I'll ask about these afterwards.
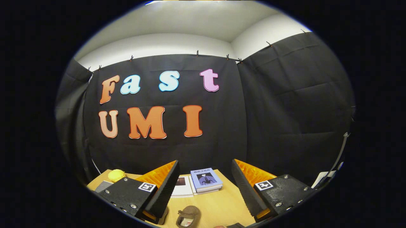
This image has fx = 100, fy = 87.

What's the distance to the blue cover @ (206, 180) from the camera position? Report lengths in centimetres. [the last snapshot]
roughly 51.4 centimetres
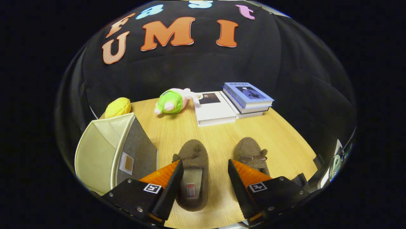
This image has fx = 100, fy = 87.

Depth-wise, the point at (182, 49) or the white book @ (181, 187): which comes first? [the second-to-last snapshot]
the white book @ (181, 187)
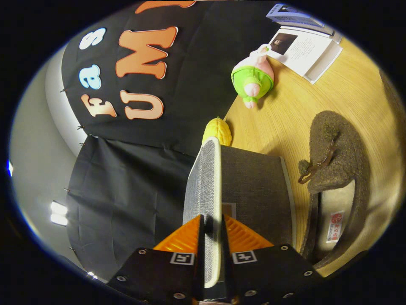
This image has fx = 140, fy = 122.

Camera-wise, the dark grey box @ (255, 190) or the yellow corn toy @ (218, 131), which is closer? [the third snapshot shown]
the dark grey box
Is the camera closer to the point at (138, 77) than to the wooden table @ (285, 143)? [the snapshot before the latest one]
no
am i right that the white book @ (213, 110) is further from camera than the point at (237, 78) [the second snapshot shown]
no
